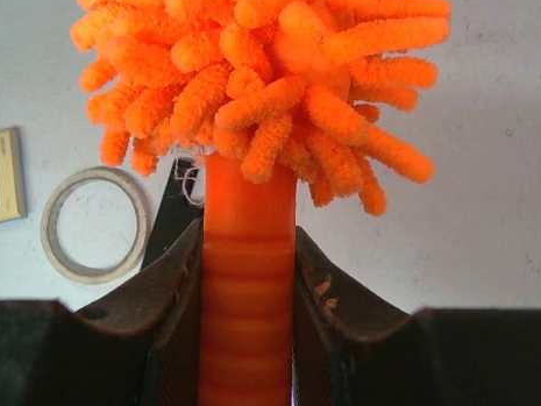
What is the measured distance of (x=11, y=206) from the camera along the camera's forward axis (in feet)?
1.222

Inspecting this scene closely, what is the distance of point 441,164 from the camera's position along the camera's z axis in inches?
13.46

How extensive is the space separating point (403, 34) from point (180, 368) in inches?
3.23

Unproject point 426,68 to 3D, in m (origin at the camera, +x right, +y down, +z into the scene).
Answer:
(0.038, -0.033, 0.111)

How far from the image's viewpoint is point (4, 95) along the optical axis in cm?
40.1

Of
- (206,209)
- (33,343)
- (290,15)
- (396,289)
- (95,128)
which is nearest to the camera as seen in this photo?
(33,343)

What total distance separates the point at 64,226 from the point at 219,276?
0.310 meters

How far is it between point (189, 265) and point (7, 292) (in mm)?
346

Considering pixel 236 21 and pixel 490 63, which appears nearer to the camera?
pixel 236 21

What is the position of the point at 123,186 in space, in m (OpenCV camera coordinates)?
(-0.118, -0.013, 0.368)

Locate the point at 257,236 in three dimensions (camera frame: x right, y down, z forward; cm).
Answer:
(-0.3, 0.8, 11.2)

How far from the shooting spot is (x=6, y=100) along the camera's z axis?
15.76 inches

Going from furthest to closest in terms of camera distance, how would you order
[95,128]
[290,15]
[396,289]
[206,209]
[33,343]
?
[95,128] → [396,289] → [206,209] → [290,15] → [33,343]

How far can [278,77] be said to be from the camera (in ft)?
0.338

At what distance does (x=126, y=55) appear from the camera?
0.096m

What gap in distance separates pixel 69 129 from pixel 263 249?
333mm

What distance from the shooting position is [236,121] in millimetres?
95

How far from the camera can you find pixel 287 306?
0.116m

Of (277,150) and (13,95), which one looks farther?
(13,95)

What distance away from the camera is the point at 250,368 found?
11.1 cm

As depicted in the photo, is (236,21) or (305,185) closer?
(236,21)

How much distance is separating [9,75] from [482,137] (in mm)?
403

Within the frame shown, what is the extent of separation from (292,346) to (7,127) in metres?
0.383
